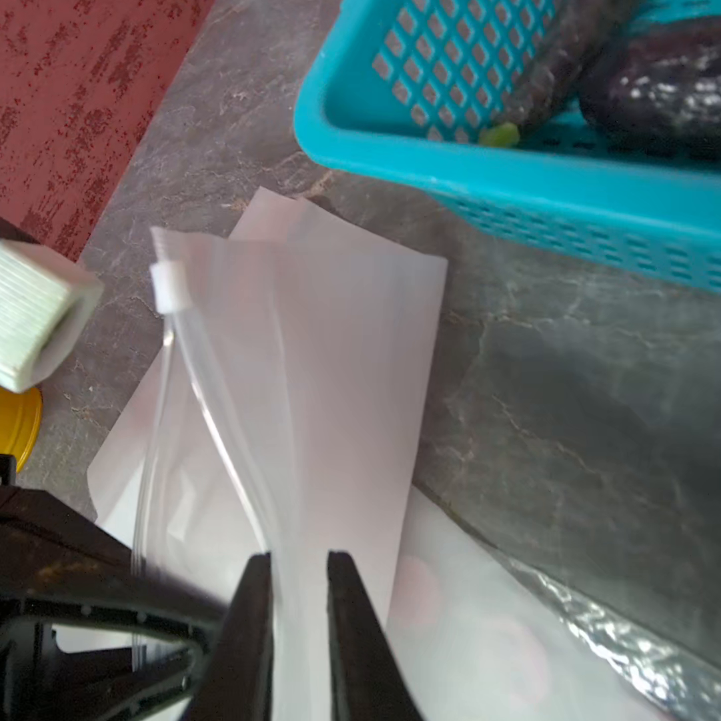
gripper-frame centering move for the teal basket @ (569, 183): 6.1 centimetres right, then 6.9 centimetres up.
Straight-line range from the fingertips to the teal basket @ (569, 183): 10.2 centimetres.
